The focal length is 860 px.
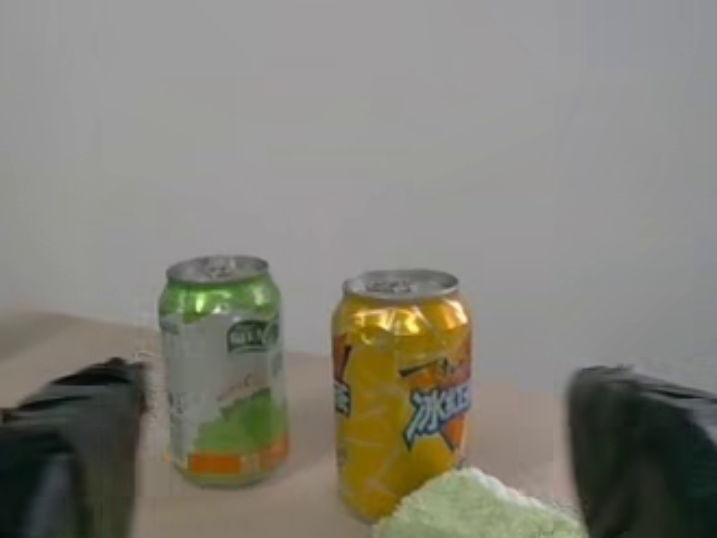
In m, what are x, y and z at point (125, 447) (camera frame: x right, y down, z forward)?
(-0.025, 0.019, 0.089)

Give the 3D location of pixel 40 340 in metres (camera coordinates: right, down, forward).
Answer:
(-0.252, 0.057, 0.660)

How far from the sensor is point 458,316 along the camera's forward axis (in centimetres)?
36.0

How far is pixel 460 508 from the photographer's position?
30.5 cm

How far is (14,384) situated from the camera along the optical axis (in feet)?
1.857

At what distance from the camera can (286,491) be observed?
41.7 cm

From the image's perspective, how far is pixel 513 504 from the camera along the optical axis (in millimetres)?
307

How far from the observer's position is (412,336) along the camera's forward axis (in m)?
0.352

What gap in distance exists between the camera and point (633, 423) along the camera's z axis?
0.085 meters

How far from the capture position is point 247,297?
0.401 meters

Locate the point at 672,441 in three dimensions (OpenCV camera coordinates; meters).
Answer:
(0.028, 0.015, 0.079)

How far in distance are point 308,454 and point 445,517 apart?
6.40 inches

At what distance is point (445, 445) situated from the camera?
356mm
